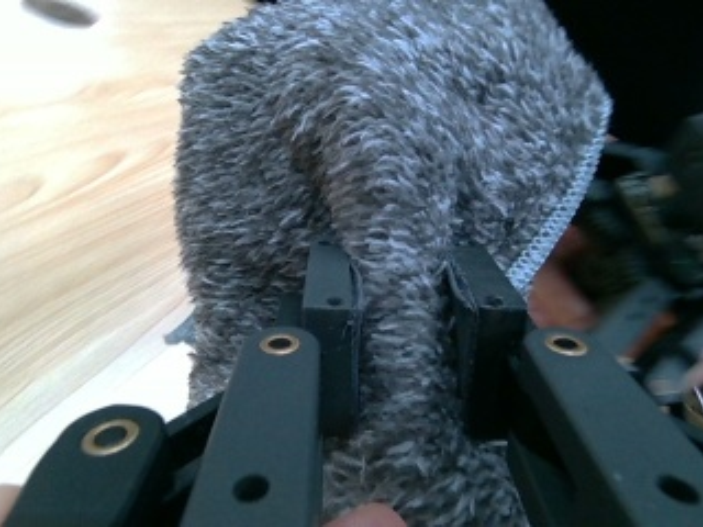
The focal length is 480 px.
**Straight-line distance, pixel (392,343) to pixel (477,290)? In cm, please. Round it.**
2

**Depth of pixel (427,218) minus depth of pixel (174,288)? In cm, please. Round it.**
-12

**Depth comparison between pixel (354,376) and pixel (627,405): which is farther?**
pixel (354,376)

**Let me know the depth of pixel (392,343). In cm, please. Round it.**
9

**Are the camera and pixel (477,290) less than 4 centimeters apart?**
no

